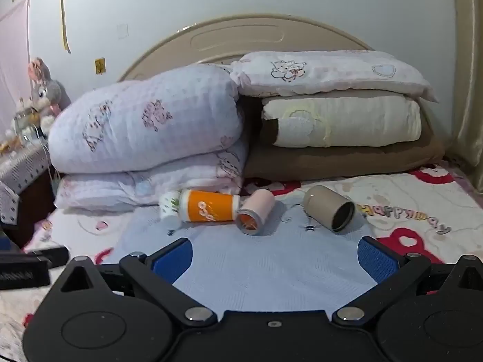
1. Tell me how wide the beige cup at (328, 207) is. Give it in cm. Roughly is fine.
Probably around 7 cm.
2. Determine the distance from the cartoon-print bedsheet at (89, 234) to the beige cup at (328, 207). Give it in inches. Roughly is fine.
Around 26 in.
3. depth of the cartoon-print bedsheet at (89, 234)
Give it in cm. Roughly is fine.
Looks like 60 cm.
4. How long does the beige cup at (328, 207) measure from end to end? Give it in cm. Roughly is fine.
That's around 12 cm.
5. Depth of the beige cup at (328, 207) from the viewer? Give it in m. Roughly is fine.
0.52 m or so.
